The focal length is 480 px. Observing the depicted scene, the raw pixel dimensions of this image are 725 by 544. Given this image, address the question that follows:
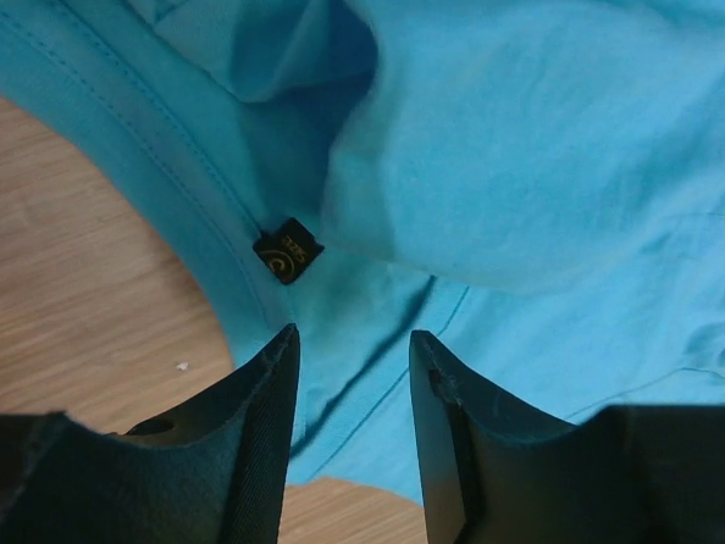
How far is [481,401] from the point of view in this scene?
3.43 inches

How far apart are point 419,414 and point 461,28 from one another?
89 millimetres

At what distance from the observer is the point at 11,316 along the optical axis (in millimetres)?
124

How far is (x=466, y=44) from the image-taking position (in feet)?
0.299

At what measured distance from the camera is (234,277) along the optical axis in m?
0.137

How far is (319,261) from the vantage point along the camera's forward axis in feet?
0.469

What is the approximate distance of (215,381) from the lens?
0.160 metres

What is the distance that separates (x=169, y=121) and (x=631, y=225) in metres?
0.138

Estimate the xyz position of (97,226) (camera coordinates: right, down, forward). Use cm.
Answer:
(-6.6, -1.1, 11.9)

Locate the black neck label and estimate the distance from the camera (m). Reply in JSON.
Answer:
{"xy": [286, 251], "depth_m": 0.129}

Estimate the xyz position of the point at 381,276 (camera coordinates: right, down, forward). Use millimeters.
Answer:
(6, 1, 152)

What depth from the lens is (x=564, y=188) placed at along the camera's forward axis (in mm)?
137

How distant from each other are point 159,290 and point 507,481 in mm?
110

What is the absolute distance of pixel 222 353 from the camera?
0.504 feet

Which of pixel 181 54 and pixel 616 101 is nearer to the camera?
pixel 181 54

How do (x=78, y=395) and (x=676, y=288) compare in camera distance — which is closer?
(x=78, y=395)

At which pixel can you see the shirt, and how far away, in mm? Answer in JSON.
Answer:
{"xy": [526, 166], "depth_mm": 126}

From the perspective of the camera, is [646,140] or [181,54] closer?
[181,54]

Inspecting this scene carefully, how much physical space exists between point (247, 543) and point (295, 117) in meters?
0.092
